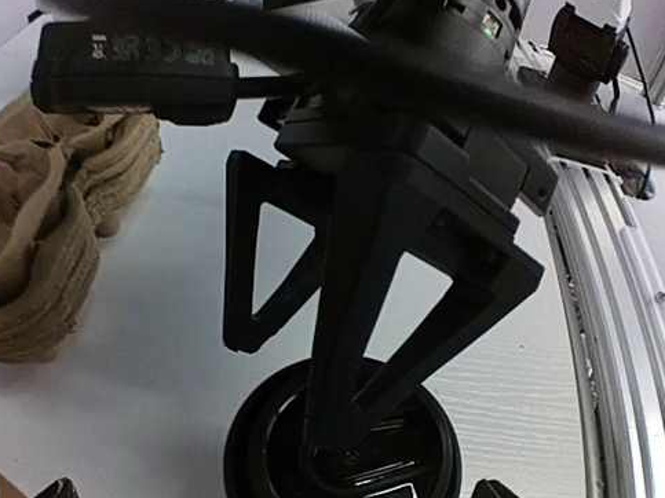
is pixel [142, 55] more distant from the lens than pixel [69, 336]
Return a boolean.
False
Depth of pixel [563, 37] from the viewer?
Close to 44.0 centimeters.
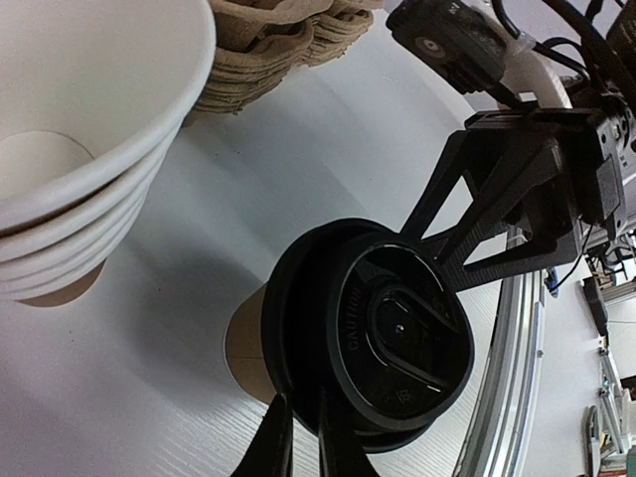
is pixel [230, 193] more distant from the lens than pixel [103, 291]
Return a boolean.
True
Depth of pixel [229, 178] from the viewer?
Close to 21.8 centimeters.
